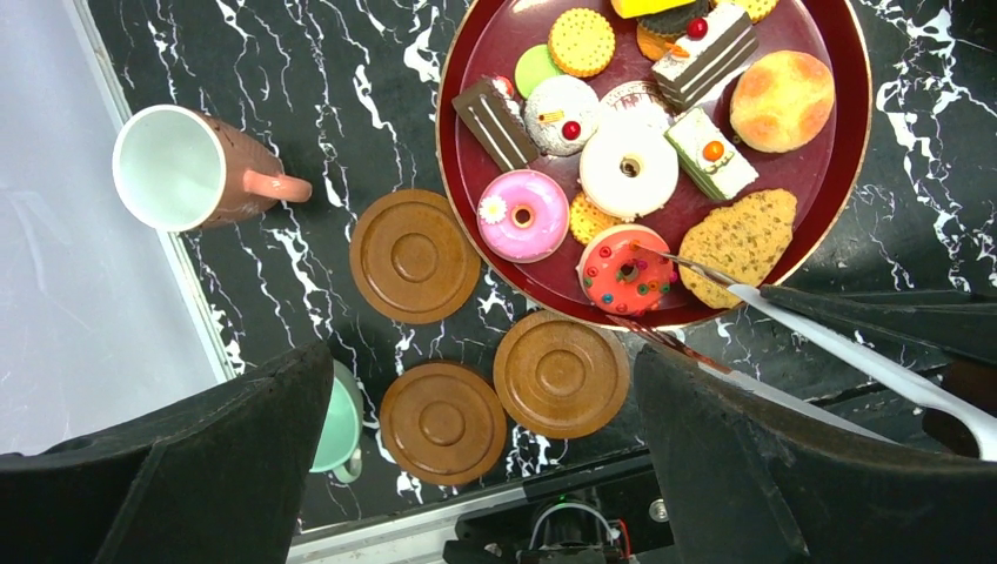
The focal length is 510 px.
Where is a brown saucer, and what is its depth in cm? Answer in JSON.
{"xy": [413, 257], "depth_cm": 41.6}
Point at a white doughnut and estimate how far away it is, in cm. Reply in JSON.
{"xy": [628, 167], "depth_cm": 37.1}
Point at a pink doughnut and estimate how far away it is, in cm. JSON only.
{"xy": [524, 200], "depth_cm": 37.1}
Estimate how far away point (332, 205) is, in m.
0.426
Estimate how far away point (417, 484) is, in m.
0.452
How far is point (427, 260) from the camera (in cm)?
41.4
